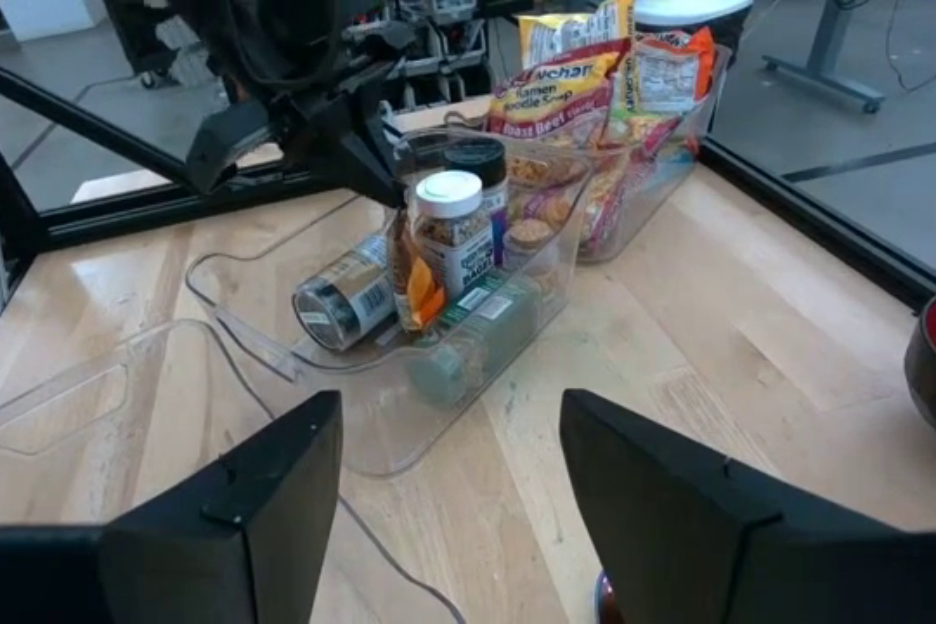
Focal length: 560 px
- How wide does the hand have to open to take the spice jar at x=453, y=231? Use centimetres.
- 5.2 centimetres.
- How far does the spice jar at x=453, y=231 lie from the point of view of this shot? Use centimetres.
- 36.7 centimetres.
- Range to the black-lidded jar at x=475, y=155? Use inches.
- 15.6 inches.
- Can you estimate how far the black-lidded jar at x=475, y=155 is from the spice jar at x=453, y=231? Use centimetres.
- 6.8 centimetres.
